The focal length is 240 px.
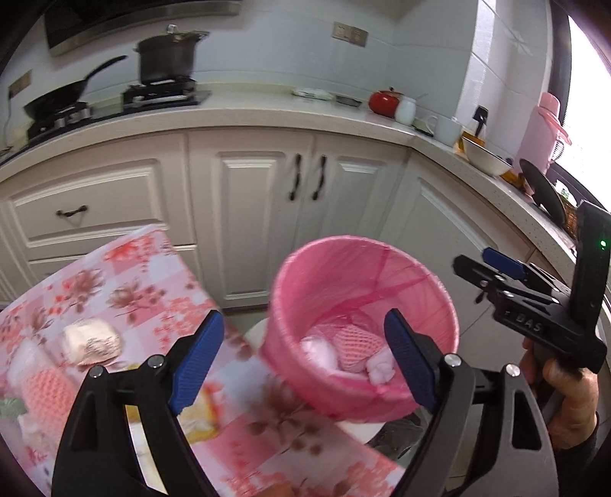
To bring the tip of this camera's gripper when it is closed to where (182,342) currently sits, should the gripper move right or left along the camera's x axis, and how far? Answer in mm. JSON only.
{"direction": "left", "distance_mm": 51}

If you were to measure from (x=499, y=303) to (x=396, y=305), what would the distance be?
0.825 ft

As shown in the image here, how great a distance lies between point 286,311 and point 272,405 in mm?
144

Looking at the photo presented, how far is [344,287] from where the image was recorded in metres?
0.396

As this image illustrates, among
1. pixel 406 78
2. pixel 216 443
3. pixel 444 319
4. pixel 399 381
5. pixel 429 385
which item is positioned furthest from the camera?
pixel 406 78

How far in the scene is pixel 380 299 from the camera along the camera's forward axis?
0.383 metres

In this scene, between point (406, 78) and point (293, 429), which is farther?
point (406, 78)

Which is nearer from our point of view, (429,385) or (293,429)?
(429,385)

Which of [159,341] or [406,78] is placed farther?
[406,78]

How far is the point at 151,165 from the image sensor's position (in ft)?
1.396

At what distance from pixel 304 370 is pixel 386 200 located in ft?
2.102

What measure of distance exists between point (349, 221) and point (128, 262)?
618 mm

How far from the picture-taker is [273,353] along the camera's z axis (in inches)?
9.55

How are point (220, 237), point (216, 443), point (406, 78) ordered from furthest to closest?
1. point (406, 78)
2. point (220, 237)
3. point (216, 443)

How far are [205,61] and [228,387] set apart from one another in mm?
1087

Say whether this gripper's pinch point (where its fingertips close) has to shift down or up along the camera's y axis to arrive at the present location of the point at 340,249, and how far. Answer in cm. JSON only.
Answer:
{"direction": "up", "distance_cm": 3.8}

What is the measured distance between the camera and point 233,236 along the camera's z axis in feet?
2.103

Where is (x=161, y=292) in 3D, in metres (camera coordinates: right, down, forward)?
(-0.204, 0.058, 0.289)

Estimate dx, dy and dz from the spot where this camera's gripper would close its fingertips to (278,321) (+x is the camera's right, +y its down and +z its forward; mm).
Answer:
(-24, 32, 86)

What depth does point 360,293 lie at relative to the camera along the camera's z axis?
398 millimetres

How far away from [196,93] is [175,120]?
0.327 m

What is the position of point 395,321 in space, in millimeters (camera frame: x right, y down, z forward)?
(44, 34, 104)

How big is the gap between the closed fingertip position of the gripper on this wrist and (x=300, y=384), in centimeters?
13.1

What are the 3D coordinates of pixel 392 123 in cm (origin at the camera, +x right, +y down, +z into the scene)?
(27.5, -39.7, 62.0)

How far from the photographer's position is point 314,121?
454 millimetres

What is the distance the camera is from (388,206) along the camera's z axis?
2.364 feet

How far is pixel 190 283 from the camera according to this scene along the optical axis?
0.311 m
